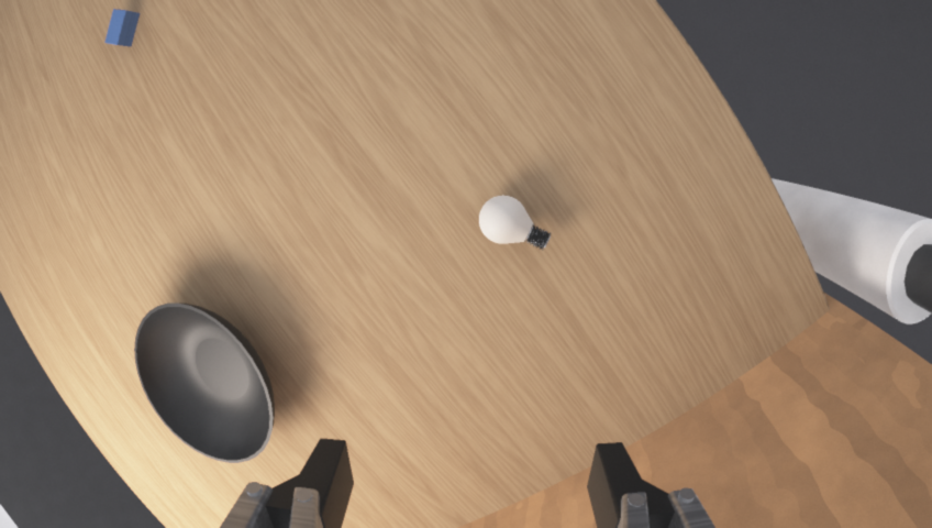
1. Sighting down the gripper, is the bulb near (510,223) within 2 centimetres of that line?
No.
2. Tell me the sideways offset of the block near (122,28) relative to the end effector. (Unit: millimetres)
Left: 310 millimetres.
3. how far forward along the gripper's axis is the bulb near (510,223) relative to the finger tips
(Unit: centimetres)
~17.3 centimetres.
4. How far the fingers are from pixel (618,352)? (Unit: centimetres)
~22.4 centimetres.
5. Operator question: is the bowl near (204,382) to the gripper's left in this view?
Yes.
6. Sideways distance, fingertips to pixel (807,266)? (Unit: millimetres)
Right: 254 millimetres.
